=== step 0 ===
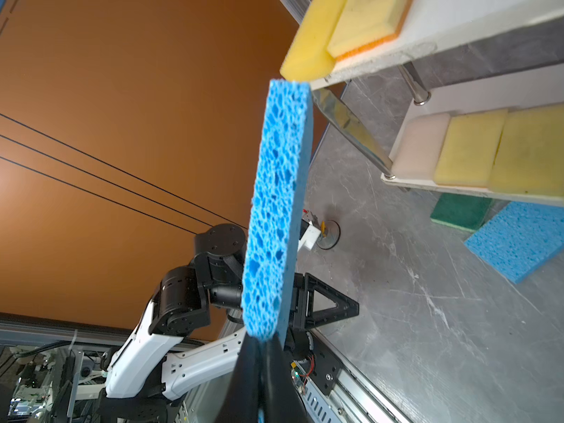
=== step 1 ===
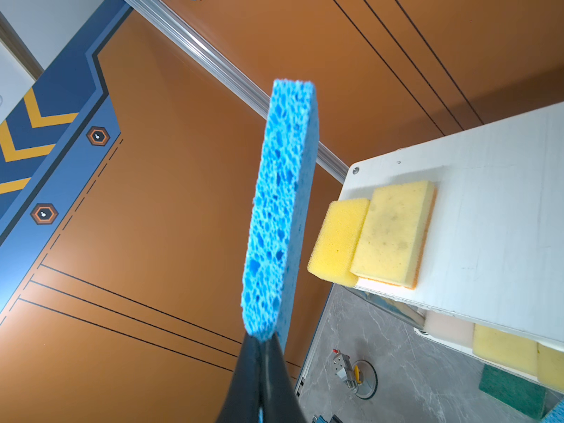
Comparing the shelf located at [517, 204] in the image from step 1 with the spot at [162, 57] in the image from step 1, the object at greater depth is the spot at [162, 57] in the image from step 1.
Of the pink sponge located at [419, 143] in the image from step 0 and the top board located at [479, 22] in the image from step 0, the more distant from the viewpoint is the pink sponge.
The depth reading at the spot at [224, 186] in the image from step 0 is 702mm.
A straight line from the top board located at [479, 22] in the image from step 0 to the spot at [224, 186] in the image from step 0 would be 616mm long.
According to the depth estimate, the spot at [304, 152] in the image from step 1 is 84mm from the camera.
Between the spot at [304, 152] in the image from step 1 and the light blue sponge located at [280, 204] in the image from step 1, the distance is 19mm.
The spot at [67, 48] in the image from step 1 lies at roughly 492mm from the camera.
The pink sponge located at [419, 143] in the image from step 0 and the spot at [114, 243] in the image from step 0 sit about 707mm from each other.
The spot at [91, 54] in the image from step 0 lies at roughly 459mm from the camera.
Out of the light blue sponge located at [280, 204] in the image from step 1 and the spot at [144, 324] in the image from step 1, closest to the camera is the light blue sponge located at [280, 204] in the image from step 1.
